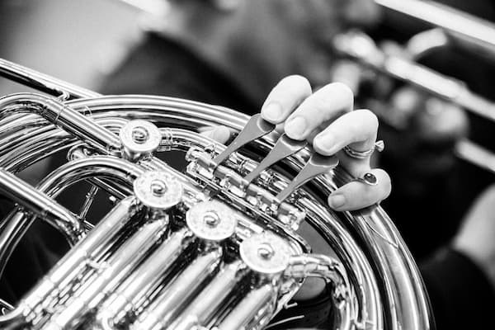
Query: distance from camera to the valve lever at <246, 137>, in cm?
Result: 58.4cm
